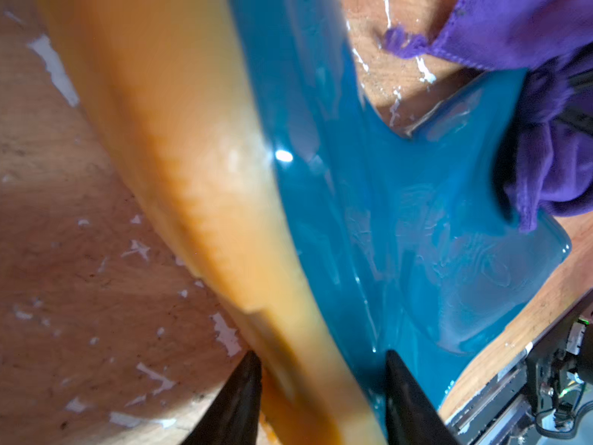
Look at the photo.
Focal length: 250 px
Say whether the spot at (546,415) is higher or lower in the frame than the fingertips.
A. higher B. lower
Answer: B. lower
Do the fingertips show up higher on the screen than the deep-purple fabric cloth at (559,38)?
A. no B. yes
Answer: A. no
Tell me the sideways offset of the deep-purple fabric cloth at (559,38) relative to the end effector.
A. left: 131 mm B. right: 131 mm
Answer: B. right: 131 mm
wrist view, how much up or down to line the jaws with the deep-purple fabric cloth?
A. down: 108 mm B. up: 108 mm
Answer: B. up: 108 mm
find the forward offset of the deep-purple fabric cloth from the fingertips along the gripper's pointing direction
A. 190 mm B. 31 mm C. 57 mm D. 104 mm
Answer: D. 104 mm
